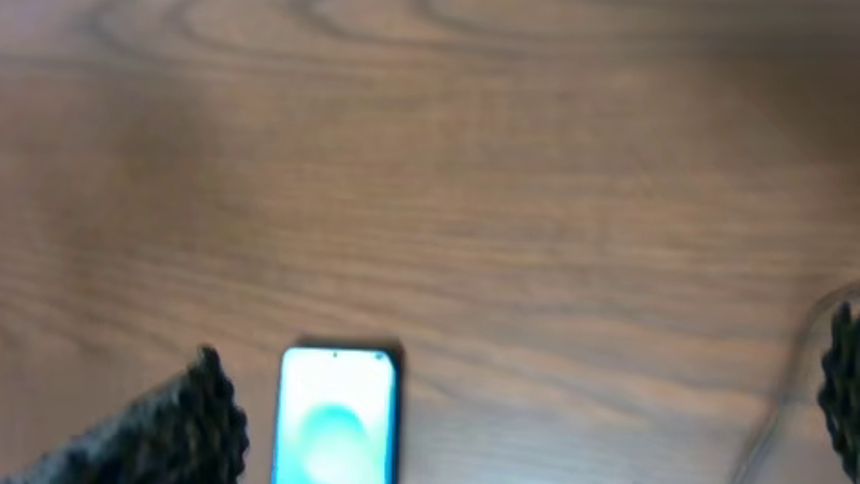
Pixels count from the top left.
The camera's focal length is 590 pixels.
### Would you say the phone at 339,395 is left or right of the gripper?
Left.

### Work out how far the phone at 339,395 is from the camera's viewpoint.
33 cm.

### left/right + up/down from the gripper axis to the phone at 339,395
10 cm to the left, then 18 cm down.

